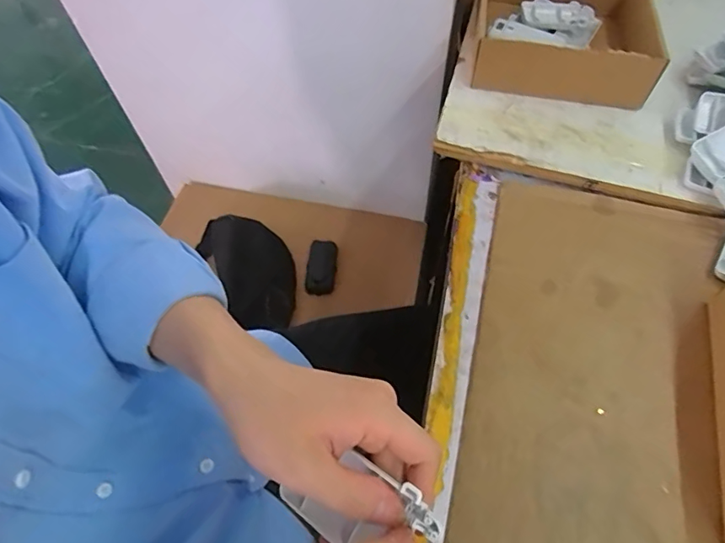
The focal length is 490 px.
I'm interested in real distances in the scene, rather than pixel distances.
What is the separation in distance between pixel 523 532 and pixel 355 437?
0.592 feet

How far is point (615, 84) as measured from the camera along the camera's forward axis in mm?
506

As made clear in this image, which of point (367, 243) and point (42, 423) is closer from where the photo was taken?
point (42, 423)

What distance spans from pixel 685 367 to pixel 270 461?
0.357 m

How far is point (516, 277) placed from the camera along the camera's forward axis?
46.0 cm

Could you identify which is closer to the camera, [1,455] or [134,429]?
[1,455]

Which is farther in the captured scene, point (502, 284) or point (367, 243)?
point (367, 243)

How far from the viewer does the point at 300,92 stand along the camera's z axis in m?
0.734

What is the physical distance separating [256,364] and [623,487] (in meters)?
0.286

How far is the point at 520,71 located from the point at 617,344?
33.1cm

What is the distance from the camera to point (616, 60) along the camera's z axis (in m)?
0.488

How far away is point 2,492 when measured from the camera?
31.5cm

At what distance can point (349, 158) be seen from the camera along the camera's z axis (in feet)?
2.683

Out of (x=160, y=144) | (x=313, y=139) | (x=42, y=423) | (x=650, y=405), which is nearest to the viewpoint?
(x=42, y=423)

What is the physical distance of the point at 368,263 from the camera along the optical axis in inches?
36.13

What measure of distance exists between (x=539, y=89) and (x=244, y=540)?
56.2cm

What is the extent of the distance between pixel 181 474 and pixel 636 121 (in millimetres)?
583

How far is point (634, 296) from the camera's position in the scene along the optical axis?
1.438 feet

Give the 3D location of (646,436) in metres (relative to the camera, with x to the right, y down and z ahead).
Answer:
(0.225, 0.130, 0.375)

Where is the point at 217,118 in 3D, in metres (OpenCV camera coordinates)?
(-0.241, -0.261, 0.829)

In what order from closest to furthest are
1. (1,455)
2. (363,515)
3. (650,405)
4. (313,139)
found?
(363,515) → (1,455) → (650,405) → (313,139)

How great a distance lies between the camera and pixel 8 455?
1.040ft

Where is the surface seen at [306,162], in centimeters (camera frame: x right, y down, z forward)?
(-9.6, -19.6, 86.3)
